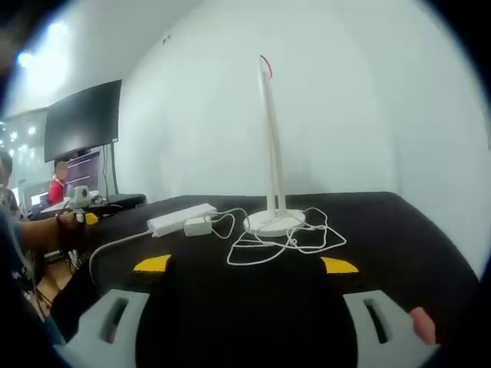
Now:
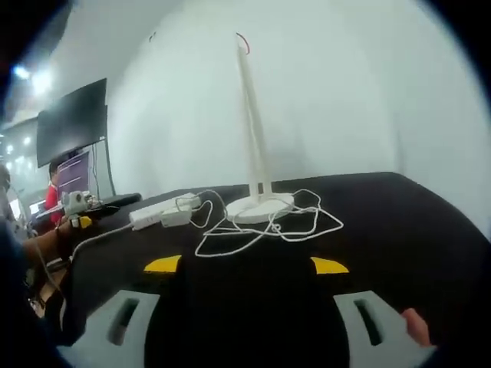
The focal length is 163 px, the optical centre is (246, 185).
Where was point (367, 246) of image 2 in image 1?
[365, 258]
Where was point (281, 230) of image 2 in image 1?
[297, 244]
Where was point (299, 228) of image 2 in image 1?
[312, 243]
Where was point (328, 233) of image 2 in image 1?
[335, 247]
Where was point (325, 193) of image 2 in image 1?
[331, 212]
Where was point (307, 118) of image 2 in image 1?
[317, 138]
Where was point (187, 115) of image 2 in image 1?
[200, 124]
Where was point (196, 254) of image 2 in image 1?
[228, 262]
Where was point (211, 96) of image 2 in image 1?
[225, 107]
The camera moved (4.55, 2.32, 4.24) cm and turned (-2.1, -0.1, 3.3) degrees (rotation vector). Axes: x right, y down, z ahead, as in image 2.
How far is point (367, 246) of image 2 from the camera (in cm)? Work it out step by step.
Match in image 1: (365, 258)
Lens distortion: too large to triangulate
Depth by eye ≈ 13.0 cm
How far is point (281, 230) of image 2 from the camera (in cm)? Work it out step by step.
Match in image 1: (297, 244)
Lens distortion: too large to triangulate
Depth by eye ≈ 22.4 cm
